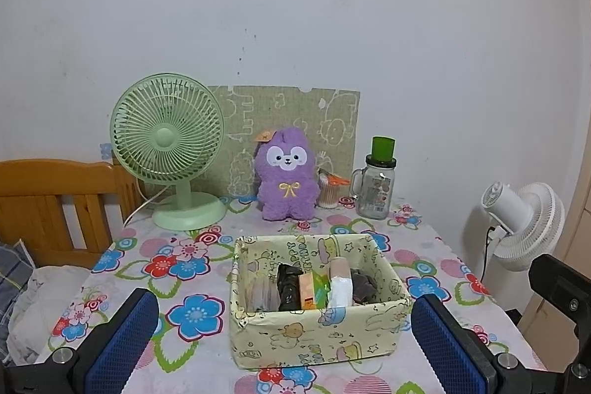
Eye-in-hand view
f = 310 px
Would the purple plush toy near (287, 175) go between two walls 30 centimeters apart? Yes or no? Yes.
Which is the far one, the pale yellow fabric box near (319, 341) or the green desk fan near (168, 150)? The green desk fan.
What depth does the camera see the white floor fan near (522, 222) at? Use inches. Roughly 26.8 inches.
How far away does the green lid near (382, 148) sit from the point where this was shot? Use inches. Roughly 25.2 inches.
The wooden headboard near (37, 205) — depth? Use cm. Roughly 72.3 centimeters.
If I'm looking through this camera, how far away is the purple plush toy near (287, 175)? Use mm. Roughly 665 millimeters.
